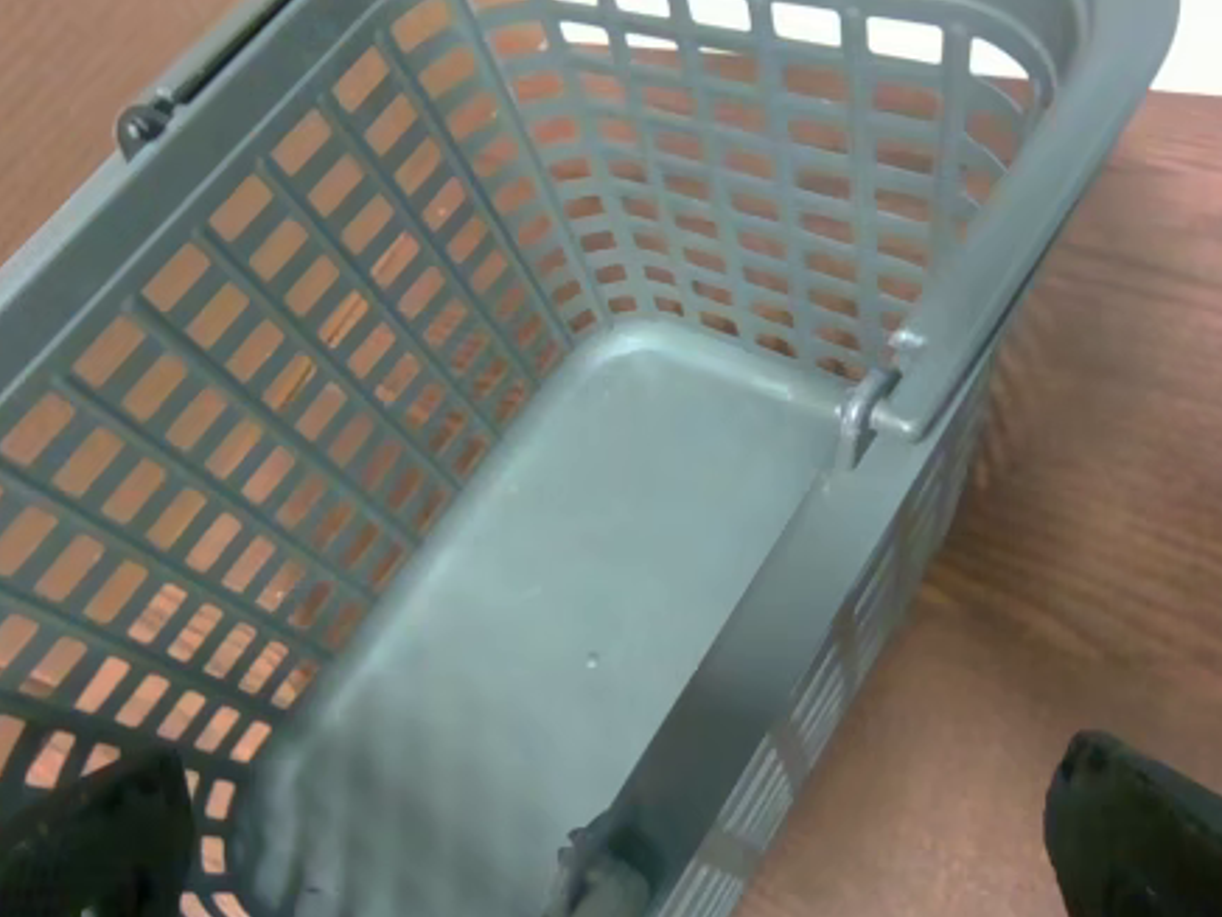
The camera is 43.5 centimeters above the table.
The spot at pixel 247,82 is 27.2 centimeters above the table.
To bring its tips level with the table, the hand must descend 34.1 centimeters.
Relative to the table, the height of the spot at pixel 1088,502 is 0.0 centimeters.
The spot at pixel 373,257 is 18.7 centimeters above the table.
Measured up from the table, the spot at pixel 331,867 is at 2.6 centimeters.
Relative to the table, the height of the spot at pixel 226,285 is 22.2 centimeters.
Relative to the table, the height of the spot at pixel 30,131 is 24.0 centimeters.
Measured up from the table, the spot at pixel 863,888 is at 0.0 centimeters.
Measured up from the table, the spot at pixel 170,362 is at 22.2 centimeters.
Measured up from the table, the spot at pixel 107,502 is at 20.4 centimeters.
